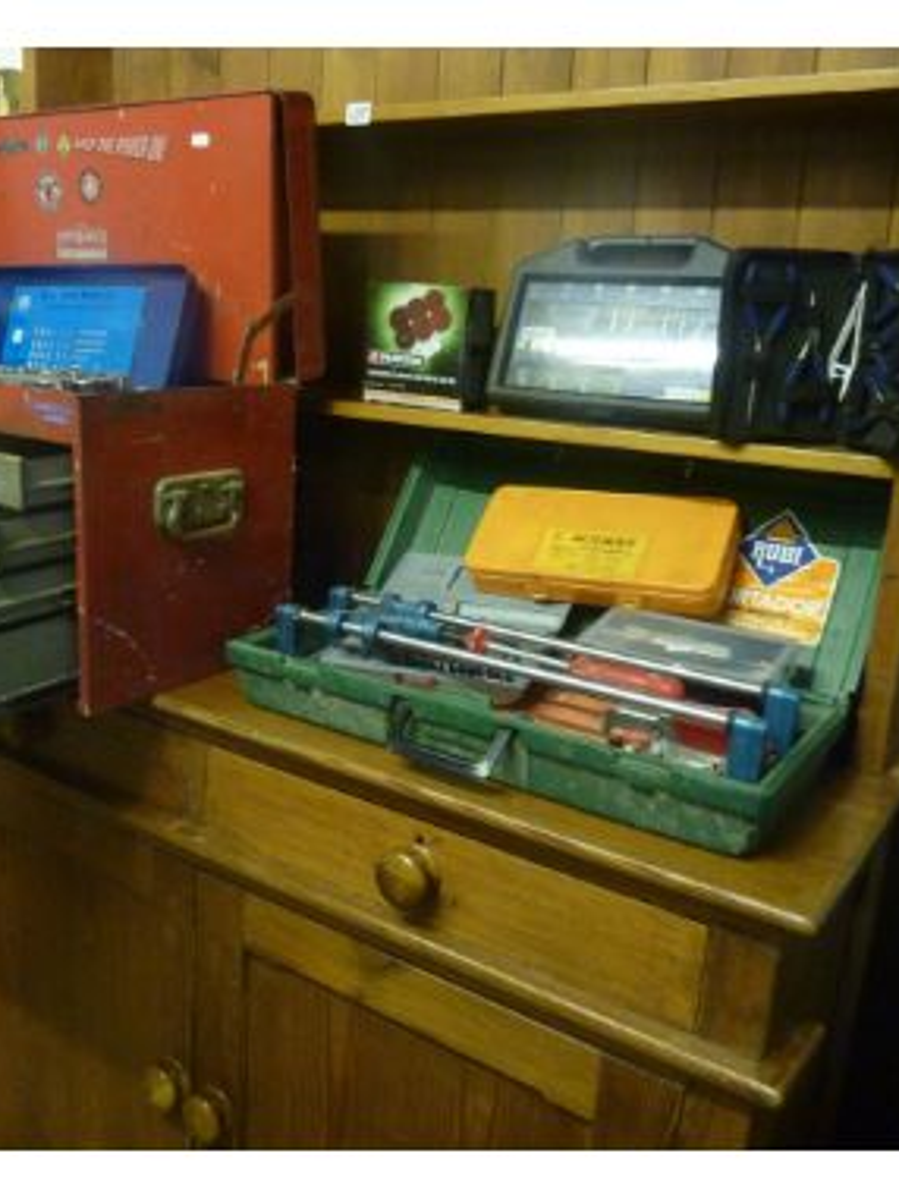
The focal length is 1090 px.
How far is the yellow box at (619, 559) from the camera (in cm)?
108.1
